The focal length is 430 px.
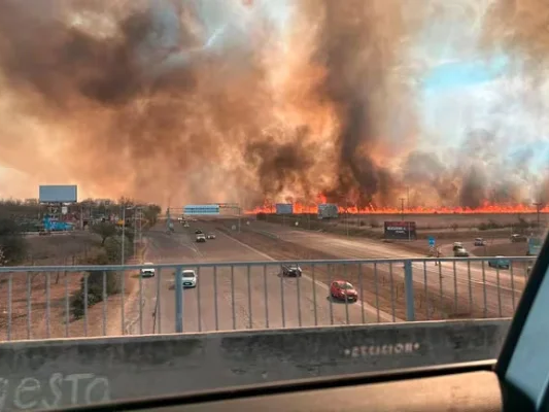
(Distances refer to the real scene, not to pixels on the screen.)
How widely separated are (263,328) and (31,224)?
5869 mm

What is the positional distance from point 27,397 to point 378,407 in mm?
3005

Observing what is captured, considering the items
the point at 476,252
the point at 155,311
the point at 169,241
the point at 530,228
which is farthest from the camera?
the point at 169,241

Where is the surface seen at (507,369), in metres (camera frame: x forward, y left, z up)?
(1.17, -0.64, -0.45)

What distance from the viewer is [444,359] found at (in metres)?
3.69

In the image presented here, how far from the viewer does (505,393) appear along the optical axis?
114 centimetres

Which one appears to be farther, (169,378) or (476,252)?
(476,252)

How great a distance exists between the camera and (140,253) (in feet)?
28.2

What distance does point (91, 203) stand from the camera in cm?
952

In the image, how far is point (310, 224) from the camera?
555 inches

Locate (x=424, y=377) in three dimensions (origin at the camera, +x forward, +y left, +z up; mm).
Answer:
(1369, -485, -554)

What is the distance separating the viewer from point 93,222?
905cm

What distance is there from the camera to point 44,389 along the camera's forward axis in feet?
10.7

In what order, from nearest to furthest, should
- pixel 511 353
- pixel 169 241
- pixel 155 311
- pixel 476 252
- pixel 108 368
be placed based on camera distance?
pixel 511 353 → pixel 108 368 → pixel 155 311 → pixel 476 252 → pixel 169 241

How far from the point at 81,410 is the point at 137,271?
292 cm

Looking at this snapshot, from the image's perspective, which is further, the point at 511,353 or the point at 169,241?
the point at 169,241

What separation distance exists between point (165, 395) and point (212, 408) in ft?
0.60

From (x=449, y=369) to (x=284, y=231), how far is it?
11841 millimetres

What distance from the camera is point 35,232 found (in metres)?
7.78

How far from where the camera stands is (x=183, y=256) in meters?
9.17

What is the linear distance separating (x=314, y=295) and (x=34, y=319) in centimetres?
302

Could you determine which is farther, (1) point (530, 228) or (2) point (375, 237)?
(2) point (375, 237)

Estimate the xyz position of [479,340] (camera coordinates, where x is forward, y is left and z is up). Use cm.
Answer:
(369, -178, -117)
